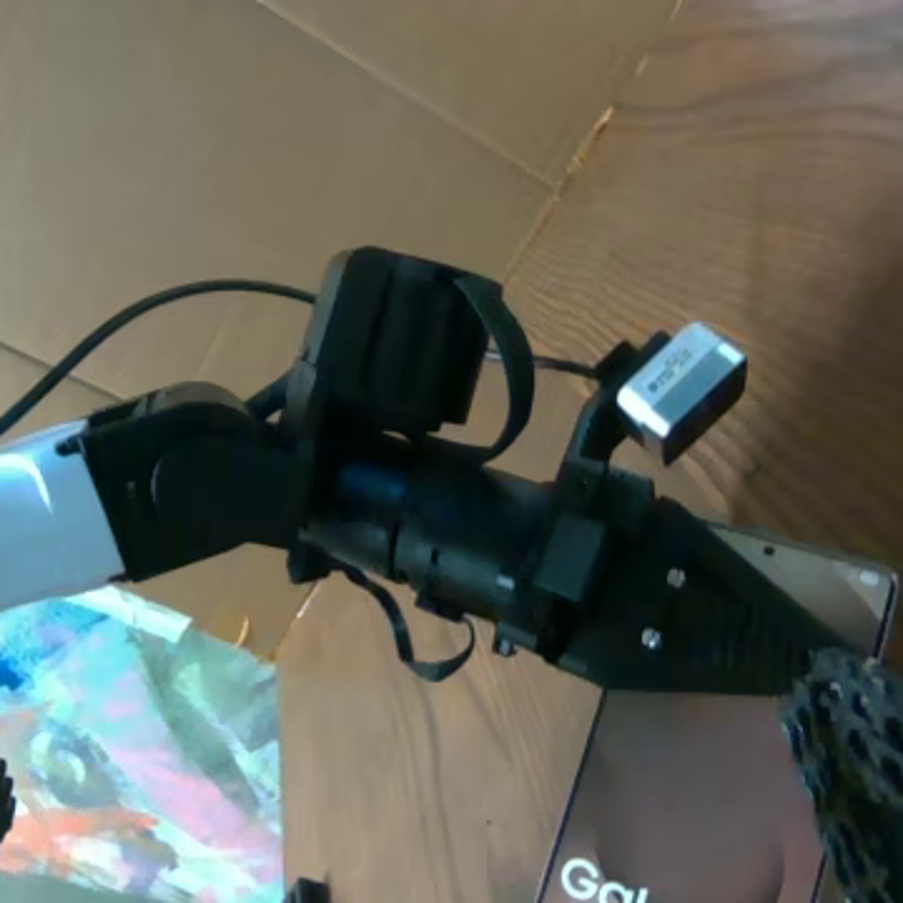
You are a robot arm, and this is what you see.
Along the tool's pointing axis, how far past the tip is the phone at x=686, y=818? Something like 12.0 cm.
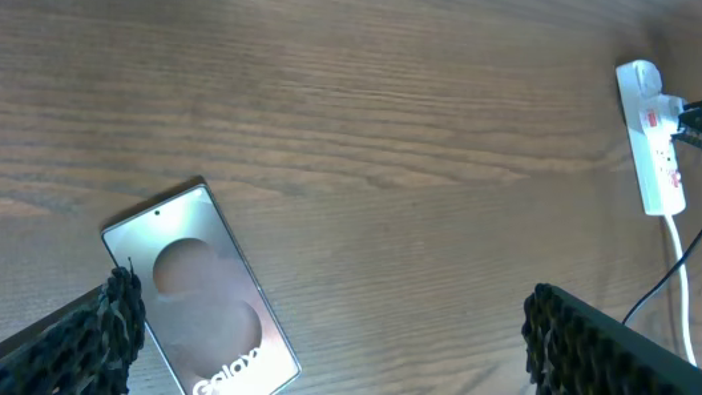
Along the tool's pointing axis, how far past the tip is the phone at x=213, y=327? Something like 15.1 cm.
